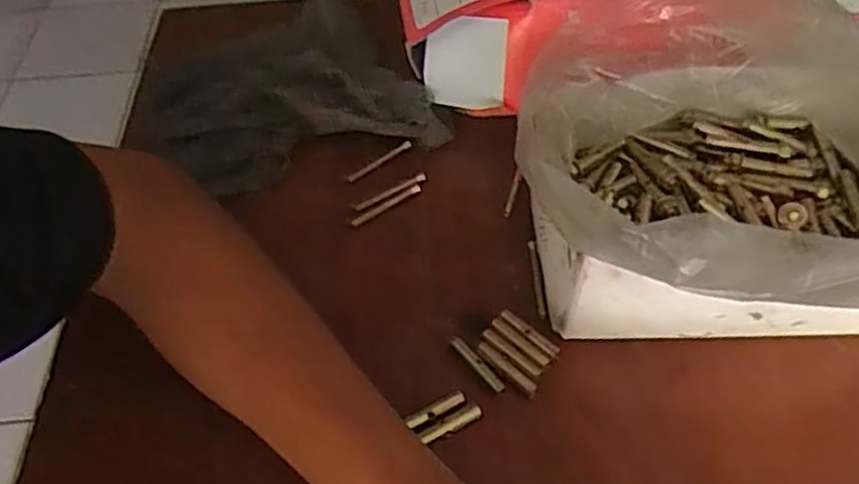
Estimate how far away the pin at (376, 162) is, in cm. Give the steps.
Edges: (347, 181), (411, 142)
Real size ~ 4.7 cm
Size in pixels = sqrt((411 - 347)**2 + (181 - 142)**2) = 75 px
Focal length ~ 720 px
Depth = focal length * real size / size in pixels = 720 * 4.7 / 75 = 45.1 cm
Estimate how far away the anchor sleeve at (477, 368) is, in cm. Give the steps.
Edges: (452, 337), (503, 391)
Real size ~ 3.7 cm
Size in pixels = sqrt((503 - 452)**2 + (391 - 337)**2) = 74 px
Depth = focal length * real size / size in pixels = 720 * 3.7 / 74 = 36.0 cm
